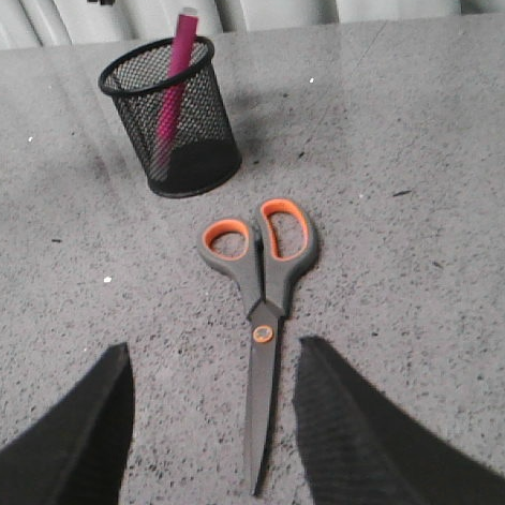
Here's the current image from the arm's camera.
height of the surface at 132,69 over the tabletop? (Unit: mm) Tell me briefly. It's 84 mm up.
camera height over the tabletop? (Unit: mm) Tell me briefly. It's 228 mm up.
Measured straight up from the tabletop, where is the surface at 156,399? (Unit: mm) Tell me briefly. It's 0 mm up.
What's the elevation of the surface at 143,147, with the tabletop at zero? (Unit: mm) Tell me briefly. Its height is 42 mm.
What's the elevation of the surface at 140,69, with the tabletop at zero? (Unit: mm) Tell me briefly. Its height is 82 mm.
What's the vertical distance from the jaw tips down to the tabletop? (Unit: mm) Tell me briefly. The tips are 131 mm up.
